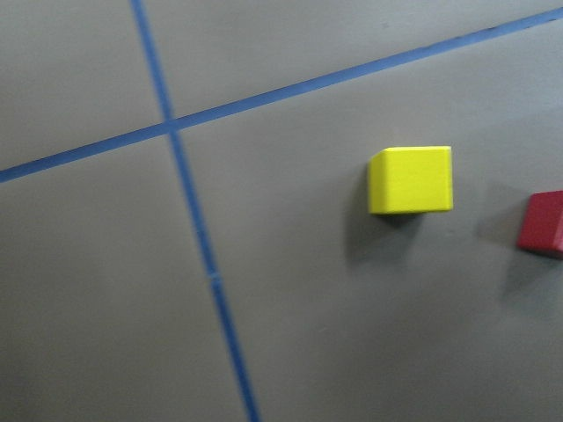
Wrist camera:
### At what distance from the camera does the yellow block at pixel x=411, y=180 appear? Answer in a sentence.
The yellow block at pixel x=411, y=180 appears at a camera distance of 30.7 cm.

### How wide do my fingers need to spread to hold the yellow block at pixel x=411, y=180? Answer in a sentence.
The breadth of the yellow block at pixel x=411, y=180 is about 6.8 cm.

